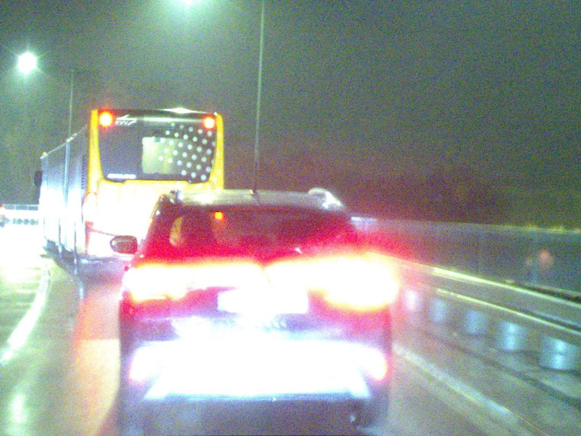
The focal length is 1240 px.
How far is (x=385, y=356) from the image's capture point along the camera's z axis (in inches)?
276

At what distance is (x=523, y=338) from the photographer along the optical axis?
1134 cm

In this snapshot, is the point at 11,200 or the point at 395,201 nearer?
the point at 395,201

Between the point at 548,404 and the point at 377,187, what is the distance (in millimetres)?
2824

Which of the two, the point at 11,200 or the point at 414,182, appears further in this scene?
the point at 11,200

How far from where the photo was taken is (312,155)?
22.5ft

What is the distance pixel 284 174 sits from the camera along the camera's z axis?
6.95 metres

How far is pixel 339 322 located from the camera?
6.99 meters

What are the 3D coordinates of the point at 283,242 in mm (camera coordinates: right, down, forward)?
(-39, 135, 6995)

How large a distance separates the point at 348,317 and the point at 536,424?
204 cm

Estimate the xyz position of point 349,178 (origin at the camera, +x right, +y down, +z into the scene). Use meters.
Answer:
(0.33, -0.22, 6.98)

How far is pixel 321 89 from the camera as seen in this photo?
706cm

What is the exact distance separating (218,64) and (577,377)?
186 inches

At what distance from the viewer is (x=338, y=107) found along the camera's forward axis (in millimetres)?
6896

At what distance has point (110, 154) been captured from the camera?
856 inches

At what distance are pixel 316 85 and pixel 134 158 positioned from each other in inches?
588

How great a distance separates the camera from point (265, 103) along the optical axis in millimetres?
6883

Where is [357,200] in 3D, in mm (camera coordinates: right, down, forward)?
(378, -95, 6981)

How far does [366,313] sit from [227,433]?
1038 mm

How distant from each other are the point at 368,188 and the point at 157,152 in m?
15.2
